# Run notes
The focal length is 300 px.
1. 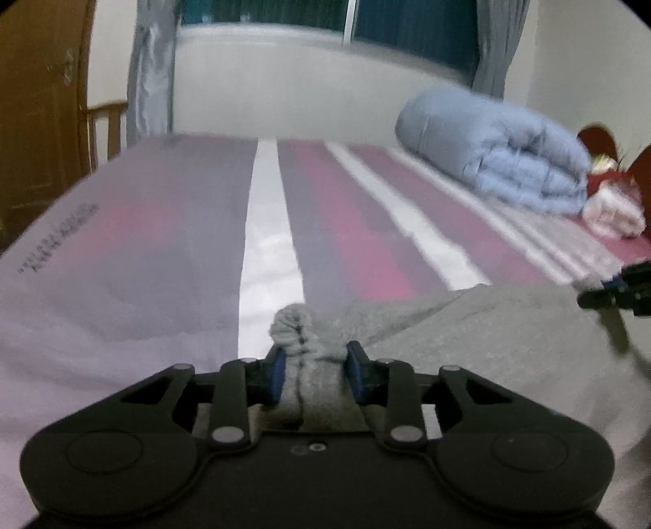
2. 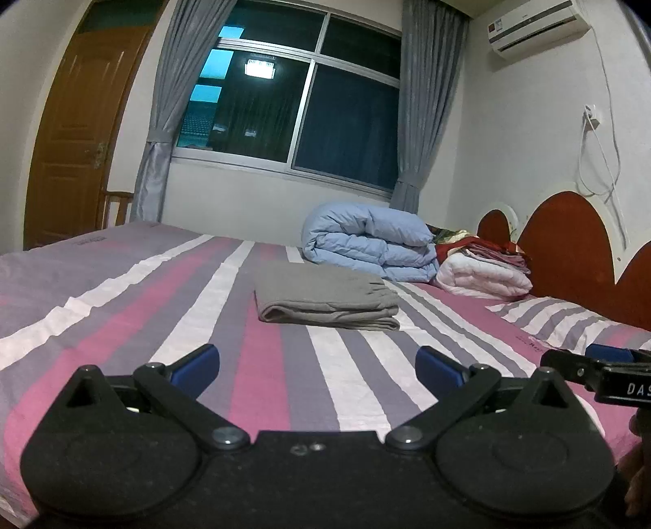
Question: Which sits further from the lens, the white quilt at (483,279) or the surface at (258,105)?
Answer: the surface at (258,105)

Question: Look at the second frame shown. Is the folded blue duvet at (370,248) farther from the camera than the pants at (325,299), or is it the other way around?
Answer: the folded blue duvet

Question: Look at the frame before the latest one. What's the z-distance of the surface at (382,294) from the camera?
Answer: 10.3 inches

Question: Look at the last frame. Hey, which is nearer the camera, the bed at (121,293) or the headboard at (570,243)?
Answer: the bed

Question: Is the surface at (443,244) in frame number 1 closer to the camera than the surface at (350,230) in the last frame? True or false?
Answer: true

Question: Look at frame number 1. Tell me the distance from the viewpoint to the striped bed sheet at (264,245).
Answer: 12.1 inches

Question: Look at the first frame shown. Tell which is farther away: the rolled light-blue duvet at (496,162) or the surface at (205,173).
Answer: the rolled light-blue duvet at (496,162)

